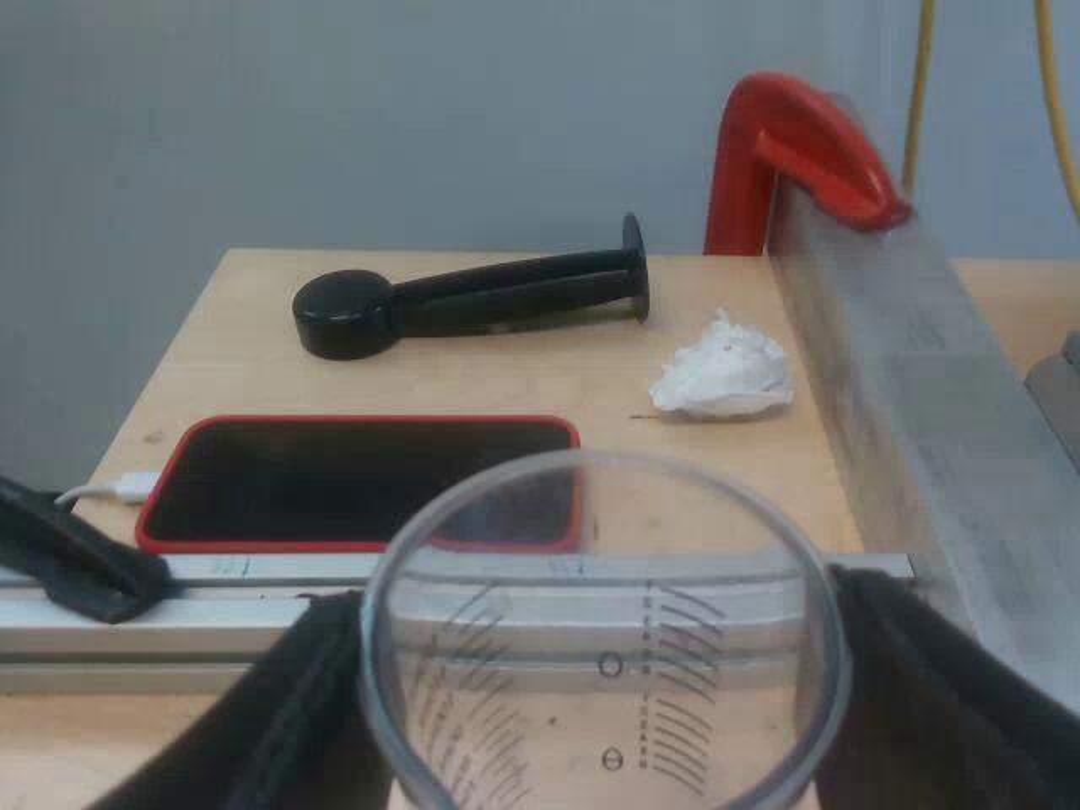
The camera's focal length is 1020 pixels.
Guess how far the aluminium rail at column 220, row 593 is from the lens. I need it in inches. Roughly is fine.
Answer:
12 inches
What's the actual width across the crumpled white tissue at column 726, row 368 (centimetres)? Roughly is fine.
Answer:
5 centimetres
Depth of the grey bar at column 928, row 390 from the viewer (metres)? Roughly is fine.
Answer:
0.34 metres
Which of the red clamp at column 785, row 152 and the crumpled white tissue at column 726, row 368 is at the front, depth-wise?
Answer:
the crumpled white tissue
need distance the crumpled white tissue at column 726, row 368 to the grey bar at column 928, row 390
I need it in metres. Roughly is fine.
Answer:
0.08 metres
